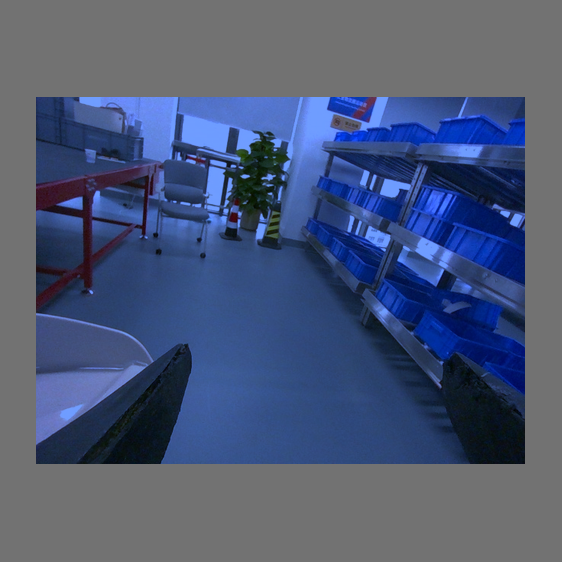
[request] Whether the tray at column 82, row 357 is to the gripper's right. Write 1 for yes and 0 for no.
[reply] 0
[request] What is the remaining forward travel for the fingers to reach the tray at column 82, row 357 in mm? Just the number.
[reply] 117
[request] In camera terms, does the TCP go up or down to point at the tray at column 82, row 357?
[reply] down
